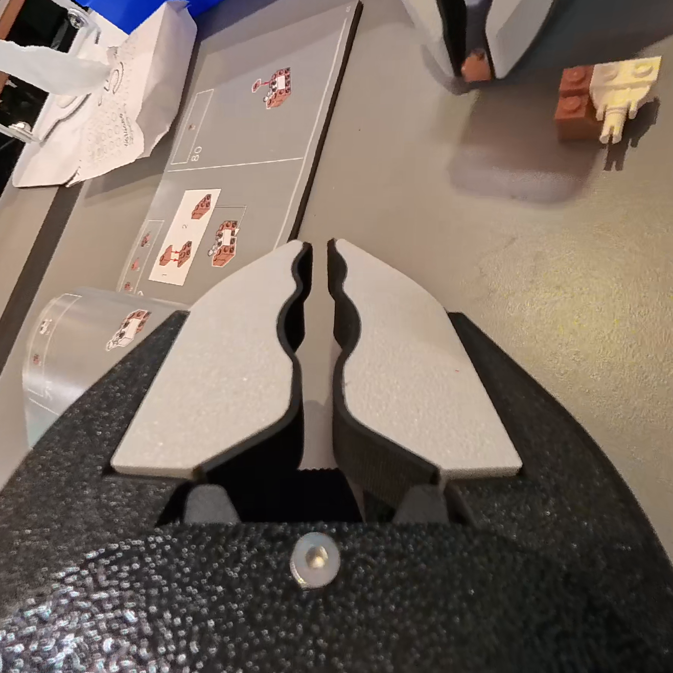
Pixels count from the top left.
Out of the spot at pixel (139, 21) and the spot at pixel (9, 155), the one further from the camera is the spot at pixel (9, 155).
Of the spot at pixel (485, 278) and the spot at pixel (487, 463), the one farther from the camera is the spot at pixel (485, 278).
Along the camera's viewing axis, the spot at pixel (574, 221) is 129 mm out.
The camera depth at the spot at pixel (509, 166) is 142 mm.
The camera is separated from the spot at pixel (539, 250) by 132 mm.
Going straight from the spot at pixel (509, 166) to the spot at pixel (9, 155) covers 1671 mm.
